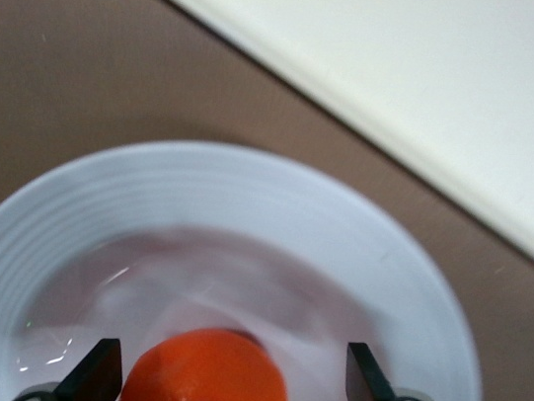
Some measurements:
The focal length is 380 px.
1. The white-lavender plate at (x=236, y=189) is the target. How far do I shift sideways and vertically to align in inches?
right by 0.1 inches, up by 2.9 inches
2. Sideways adjustment for the orange at (x=201, y=391) in inches?
left by 0.4 inches
